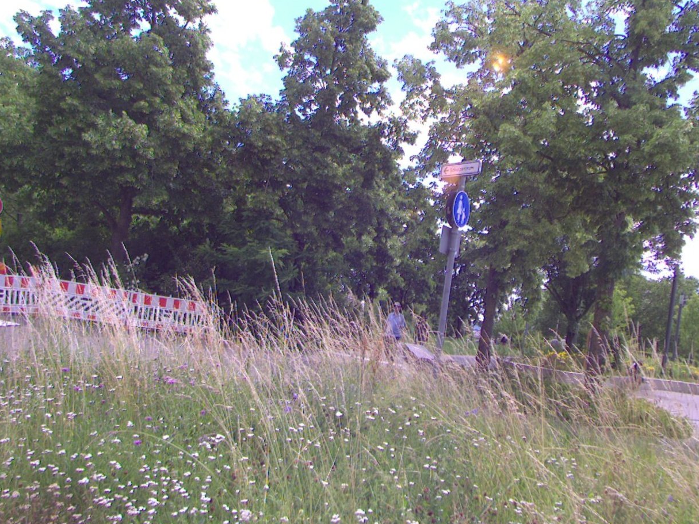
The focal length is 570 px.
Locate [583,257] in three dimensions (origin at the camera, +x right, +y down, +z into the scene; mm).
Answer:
(6064, -108, 14534)

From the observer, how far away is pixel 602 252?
1176 centimetres

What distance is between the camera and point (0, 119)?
62.7 feet

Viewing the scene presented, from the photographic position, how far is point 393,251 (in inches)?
662

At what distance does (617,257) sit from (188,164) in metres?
12.5

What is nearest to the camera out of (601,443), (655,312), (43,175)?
(601,443)

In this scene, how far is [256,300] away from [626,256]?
32.3 feet

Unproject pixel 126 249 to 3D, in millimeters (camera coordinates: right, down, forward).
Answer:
(-7488, -354, 19484)

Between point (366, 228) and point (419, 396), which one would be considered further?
point (366, 228)

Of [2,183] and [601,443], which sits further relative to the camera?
[2,183]

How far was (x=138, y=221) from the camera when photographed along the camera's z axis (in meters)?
19.7

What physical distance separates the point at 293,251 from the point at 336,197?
3.56 metres

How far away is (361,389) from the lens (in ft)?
16.1

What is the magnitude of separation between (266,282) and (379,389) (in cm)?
1280

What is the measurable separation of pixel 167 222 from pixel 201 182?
5485 millimetres

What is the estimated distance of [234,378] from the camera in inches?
220

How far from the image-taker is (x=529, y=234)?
10182mm

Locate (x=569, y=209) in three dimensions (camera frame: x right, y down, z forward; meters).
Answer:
(5.38, -1.23, 13.84)

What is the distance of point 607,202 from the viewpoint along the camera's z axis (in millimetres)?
11449

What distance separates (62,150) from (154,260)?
5602mm

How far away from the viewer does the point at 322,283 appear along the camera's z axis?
2153 centimetres

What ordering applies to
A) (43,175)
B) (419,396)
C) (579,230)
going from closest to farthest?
(419,396) → (579,230) → (43,175)
